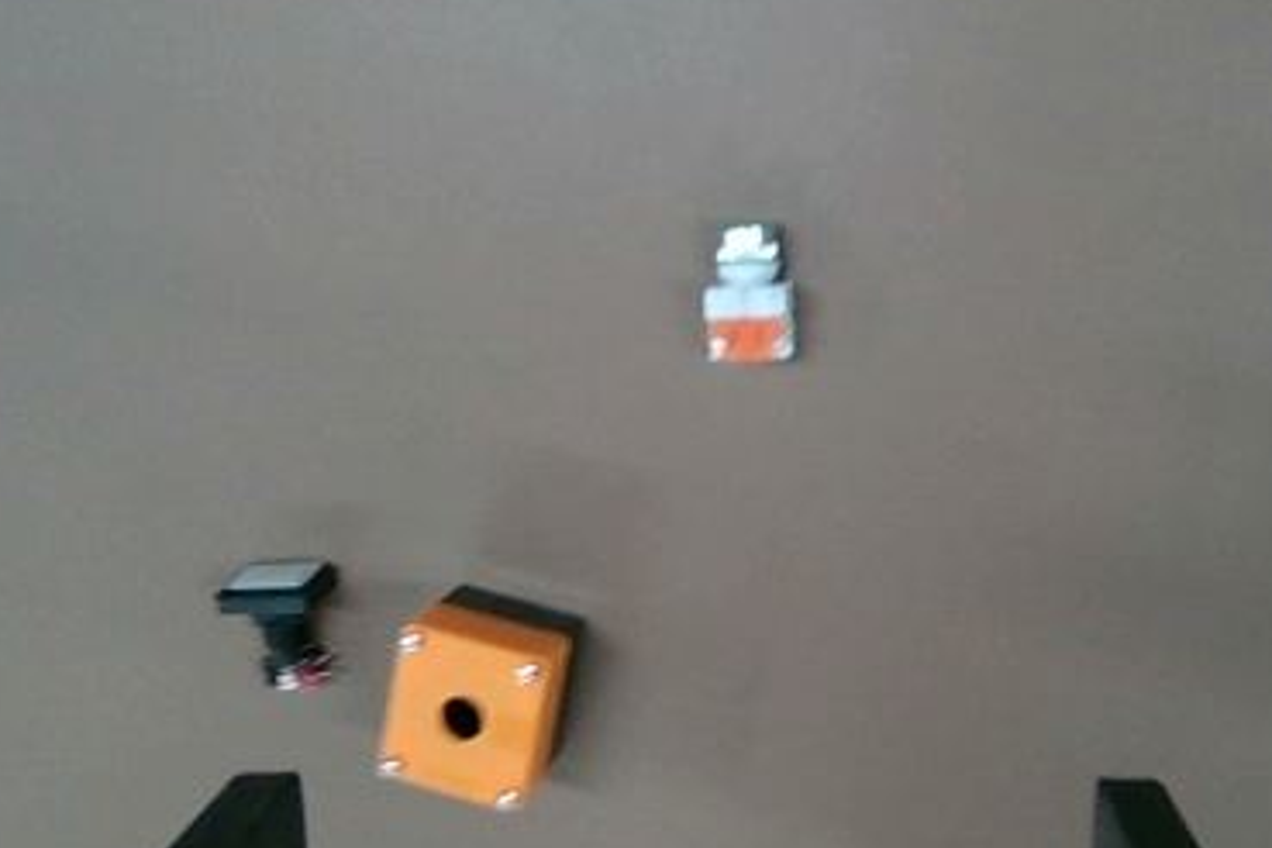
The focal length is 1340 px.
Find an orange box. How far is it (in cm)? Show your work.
Pixel: (484, 660)
Edge pixels: (389, 679), (562, 713)
Apparent size = √((562 − 389)² + (713 − 679)²) = 176 px
Actual size ≈ 8.2 cm
Distance from the camera = focal length × actual size / apparent size = 1340 × 8.2 / 176 = 62.4 cm
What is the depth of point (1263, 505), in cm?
61.3
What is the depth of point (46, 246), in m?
0.686
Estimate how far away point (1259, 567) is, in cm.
61.7
